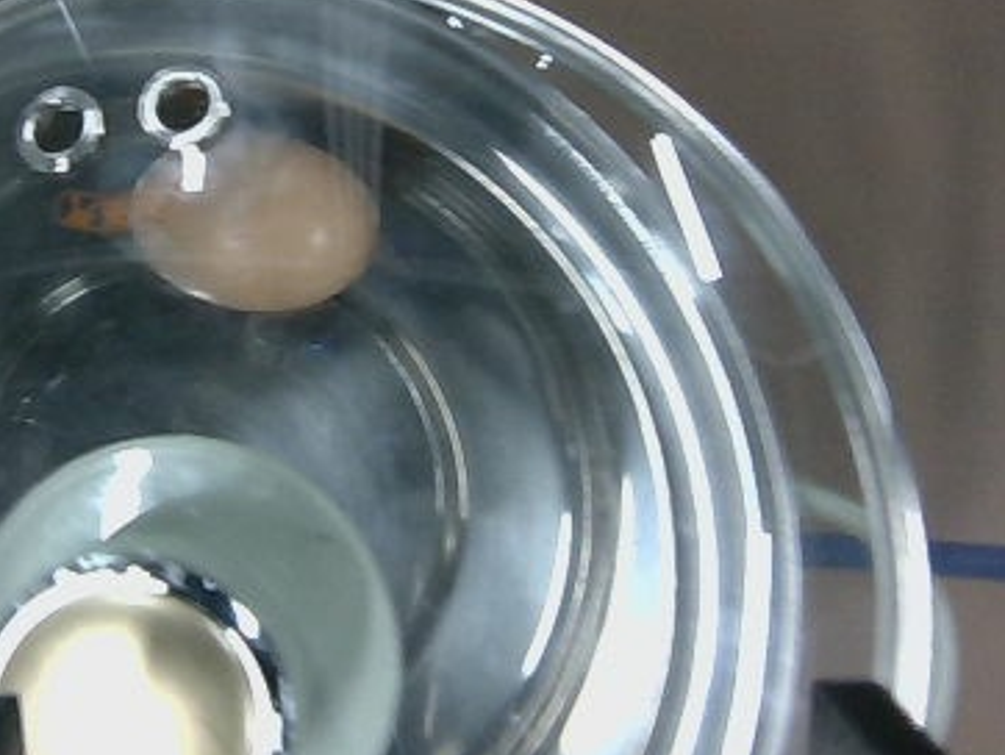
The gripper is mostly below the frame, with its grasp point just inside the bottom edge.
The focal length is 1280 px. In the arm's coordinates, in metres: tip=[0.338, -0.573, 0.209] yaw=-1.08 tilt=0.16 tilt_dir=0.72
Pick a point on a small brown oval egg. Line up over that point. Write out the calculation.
Small brown oval egg: pixel (259, 223)
Going straight down, the gripper lands at: (400, 647)
Gap right in the picture ≈ -0.028 m
Gap up in the picture ≈ 0.073 m
Picture right, in the arm's axes = (cos(yaw), sin(yaw)) = (cos(-1.08), sin(-1.08)) = (0.471, -0.882)
Picture up, in the arm's axes = (-sin(yaw), cos(yaw)) = (0.882, 0.471)
Move = gap right × picture right + gap up × picture up = -0.028 × (0.471, -0.882) + 0.073 × (0.882, 0.471) = (0.051, 0.059) m
New position = tip + move = (0.338, -0.573) + (0.051, 0.059) = (0.389, -0.514) m
Distance to move = √(0.051² + 0.059²) = 0.078 m
Already lined up (within 0.02 m)? 0.078 ≥ 0.02, so no
